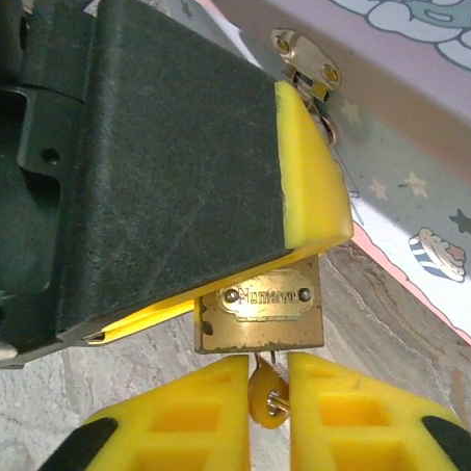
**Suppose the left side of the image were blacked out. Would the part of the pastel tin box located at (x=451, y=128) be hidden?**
no

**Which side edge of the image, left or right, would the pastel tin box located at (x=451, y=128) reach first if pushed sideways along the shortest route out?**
right

